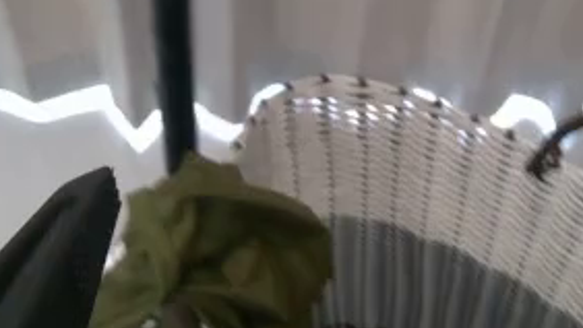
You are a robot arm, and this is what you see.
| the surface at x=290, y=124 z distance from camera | 59.1 centimetres |
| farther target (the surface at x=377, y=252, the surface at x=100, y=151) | the surface at x=100, y=151 |
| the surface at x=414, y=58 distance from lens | 124.1 centimetres |
